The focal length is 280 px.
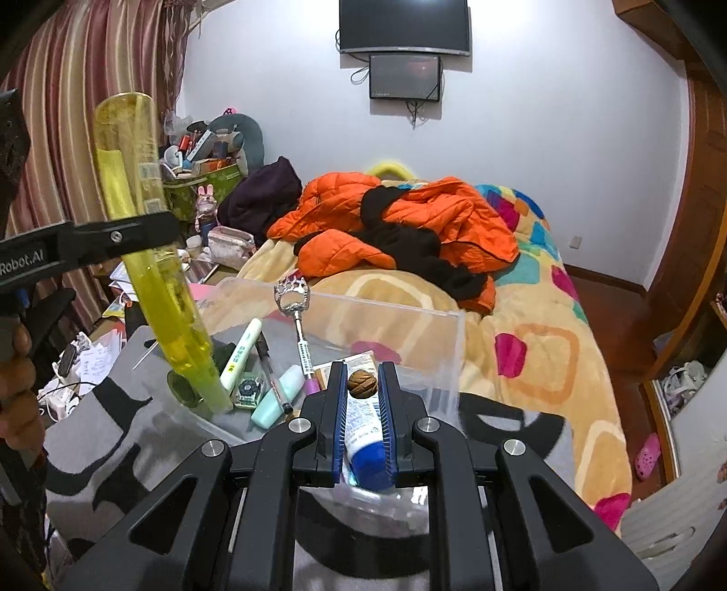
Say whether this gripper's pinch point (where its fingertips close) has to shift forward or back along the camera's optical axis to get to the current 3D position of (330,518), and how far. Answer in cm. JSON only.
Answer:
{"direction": "forward", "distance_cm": 3.3}

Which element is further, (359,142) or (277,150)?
(277,150)

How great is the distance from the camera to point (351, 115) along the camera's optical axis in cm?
144.2

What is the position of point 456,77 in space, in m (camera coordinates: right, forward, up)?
(0.553, 1.131, 1.257)

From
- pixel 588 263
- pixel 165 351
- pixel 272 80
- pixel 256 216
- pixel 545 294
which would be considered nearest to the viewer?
pixel 165 351

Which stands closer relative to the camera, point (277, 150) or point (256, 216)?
point (256, 216)

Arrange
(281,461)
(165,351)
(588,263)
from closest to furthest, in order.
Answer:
(281,461)
(165,351)
(588,263)

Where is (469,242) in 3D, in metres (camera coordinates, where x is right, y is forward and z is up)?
(0.262, 0.616, 0.140)

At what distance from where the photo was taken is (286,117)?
1524 mm

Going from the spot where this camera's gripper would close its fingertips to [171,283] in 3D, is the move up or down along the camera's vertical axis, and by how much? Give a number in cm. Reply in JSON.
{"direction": "up", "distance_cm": 4.7}

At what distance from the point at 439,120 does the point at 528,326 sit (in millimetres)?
1380

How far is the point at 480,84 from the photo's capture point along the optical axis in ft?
3.647

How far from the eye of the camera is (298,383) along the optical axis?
25.3 centimetres

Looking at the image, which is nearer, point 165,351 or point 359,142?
point 165,351

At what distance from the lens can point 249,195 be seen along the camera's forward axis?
91.9 centimetres

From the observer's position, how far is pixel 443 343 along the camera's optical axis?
24.4 cm

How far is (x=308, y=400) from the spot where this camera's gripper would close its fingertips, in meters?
0.038

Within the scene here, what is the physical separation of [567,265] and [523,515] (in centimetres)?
214.2

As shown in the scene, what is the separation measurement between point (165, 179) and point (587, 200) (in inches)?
113.45

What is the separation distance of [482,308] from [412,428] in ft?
1.809

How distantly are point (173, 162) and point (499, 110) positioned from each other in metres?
2.135

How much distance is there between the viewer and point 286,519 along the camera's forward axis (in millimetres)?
48

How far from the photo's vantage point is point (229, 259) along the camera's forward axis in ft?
2.978

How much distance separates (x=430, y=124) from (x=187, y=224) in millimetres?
1763

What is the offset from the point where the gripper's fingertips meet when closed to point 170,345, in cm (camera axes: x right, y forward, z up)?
(-11.5, 1.3, 1.0)

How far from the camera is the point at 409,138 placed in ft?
4.768

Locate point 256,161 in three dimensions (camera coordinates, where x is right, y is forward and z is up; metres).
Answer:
(-0.669, 1.604, 0.928)
